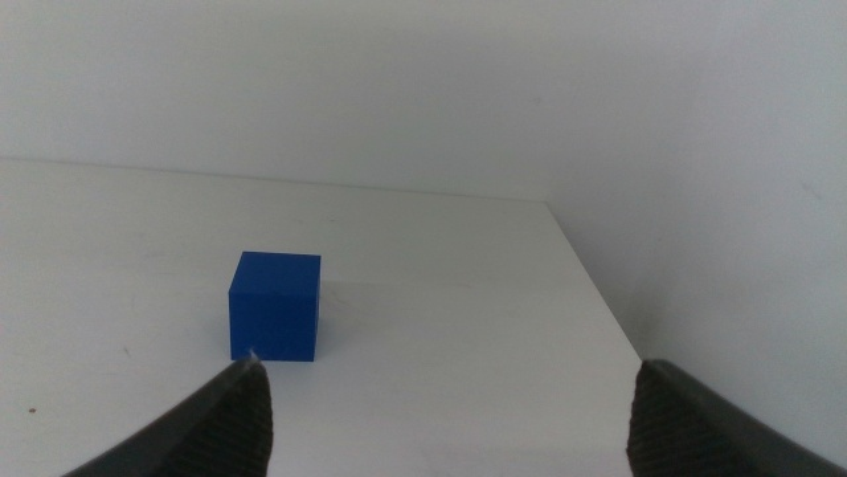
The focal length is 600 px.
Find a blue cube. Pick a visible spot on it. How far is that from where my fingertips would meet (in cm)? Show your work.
Where the fingertips would meet: pixel (451, 403), depth ≈ 11.9 cm
Blue cube: pixel (275, 308), depth ≈ 36.5 cm
Ahead = object depth − fingertip depth = 36.5 − 11.9 = 24.6 cm
Right of the fingertips ≈ -9.2 cm
Down from the fingertips ≈ 0.8 cm
Straight-line distance = √(ahead² + right² + down²) = √(24.6² + (-9.2)² + 0.8²) = 26.3 cm
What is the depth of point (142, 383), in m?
0.349
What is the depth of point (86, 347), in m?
0.371
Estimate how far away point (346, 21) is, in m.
0.577
